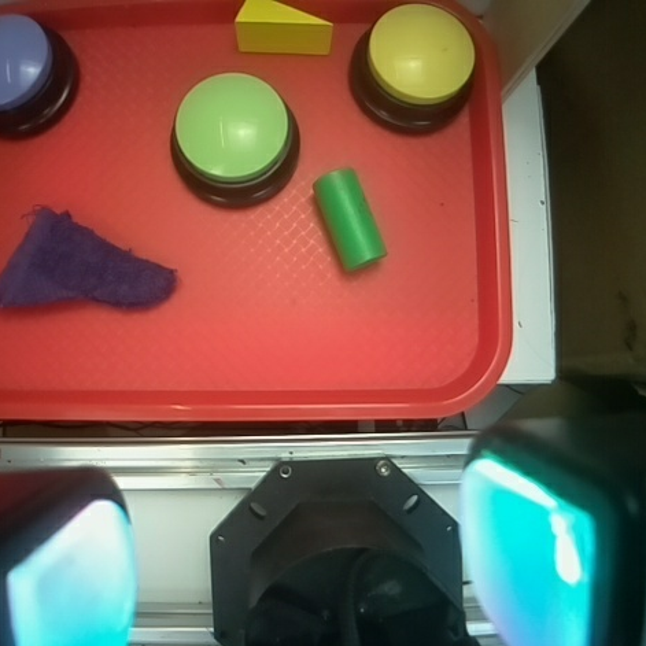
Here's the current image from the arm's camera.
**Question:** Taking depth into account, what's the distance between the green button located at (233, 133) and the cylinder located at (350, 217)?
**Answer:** 8.8 cm

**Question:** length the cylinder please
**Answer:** 6.2 cm

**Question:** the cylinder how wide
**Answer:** 2.9 cm

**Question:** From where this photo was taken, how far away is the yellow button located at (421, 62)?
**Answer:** 28.0 cm

